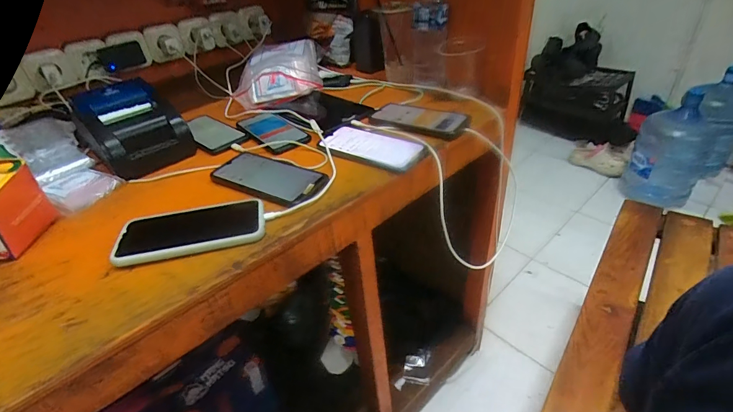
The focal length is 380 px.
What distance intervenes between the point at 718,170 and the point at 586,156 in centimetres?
57.2

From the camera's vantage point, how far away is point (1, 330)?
377mm

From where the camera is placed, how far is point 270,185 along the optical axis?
54.2 centimetres

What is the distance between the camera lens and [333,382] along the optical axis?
103.4 centimetres

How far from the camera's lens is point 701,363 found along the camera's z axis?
0.22 metres

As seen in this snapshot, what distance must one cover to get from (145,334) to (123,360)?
2.9 cm

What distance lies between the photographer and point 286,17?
1.01 metres

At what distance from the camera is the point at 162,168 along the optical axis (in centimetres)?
62.8

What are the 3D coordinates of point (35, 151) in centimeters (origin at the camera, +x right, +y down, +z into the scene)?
(-58.3, -9.6, 66.9)

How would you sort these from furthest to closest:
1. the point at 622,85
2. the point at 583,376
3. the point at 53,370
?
the point at 622,85
the point at 583,376
the point at 53,370

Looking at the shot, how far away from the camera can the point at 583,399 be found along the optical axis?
637 millimetres

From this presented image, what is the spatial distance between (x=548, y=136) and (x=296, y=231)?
6.601ft

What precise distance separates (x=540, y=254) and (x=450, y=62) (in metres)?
1.08

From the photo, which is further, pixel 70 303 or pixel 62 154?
pixel 62 154

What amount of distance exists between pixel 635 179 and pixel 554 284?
30.15 inches

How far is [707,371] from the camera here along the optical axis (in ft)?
0.69

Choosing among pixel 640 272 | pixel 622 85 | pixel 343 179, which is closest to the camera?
pixel 343 179

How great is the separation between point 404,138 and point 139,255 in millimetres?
409

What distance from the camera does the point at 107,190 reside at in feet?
1.87

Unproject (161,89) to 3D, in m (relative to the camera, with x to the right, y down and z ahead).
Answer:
(-0.597, -0.339, 1.108)

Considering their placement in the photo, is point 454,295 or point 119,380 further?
point 454,295

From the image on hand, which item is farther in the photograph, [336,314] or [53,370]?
[336,314]

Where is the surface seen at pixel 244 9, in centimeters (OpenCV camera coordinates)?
(-33.6, -54.1, 104.8)
